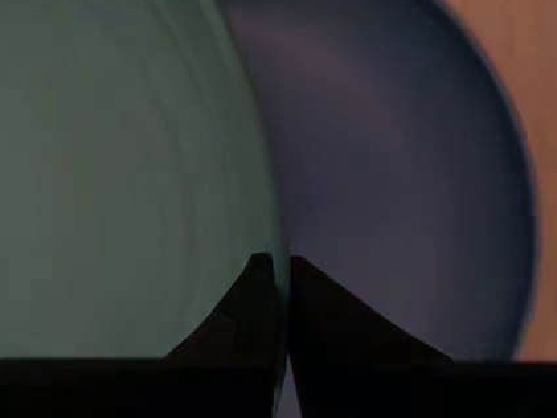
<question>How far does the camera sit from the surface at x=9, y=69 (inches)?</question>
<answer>About 5.6 in</answer>
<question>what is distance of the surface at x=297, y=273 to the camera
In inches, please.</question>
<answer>About 3.7 in</answer>
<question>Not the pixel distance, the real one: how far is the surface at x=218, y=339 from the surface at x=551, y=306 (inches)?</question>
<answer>About 6.8 in</answer>
